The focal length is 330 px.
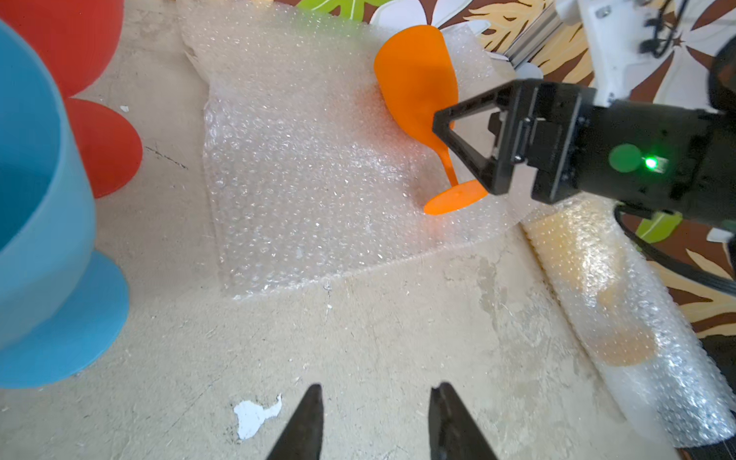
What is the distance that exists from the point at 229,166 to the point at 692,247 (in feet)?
2.063

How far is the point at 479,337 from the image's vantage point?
330mm

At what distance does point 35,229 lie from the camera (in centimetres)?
7.5

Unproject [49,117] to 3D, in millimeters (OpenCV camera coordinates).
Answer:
(-88, -29, 94)

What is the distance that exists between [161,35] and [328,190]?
19.0 centimetres

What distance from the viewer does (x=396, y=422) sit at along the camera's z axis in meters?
0.264

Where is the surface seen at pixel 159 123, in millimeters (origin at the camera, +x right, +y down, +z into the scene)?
(-162, -78, 261)

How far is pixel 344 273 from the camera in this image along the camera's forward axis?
0.287 meters

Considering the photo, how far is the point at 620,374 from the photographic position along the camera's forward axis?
0.354 metres

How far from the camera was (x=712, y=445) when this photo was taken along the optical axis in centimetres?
37.5

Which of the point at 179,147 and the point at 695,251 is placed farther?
the point at 695,251

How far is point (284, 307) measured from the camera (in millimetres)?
256

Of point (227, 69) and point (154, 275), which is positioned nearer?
point (154, 275)

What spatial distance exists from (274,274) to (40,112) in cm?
17.4

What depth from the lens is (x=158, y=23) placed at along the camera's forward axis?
0.290 m

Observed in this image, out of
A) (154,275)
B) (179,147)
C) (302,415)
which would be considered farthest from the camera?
(179,147)

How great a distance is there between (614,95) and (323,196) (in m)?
0.227

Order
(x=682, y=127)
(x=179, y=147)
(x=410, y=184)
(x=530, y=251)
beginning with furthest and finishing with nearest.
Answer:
(x=530, y=251), (x=410, y=184), (x=179, y=147), (x=682, y=127)

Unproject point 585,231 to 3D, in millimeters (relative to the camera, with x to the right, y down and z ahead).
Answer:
(237, 1, 353)

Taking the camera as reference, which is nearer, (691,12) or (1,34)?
(1,34)

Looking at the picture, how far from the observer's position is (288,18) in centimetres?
36.8

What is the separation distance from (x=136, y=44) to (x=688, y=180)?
39.2 centimetres

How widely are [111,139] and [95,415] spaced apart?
0.166 meters
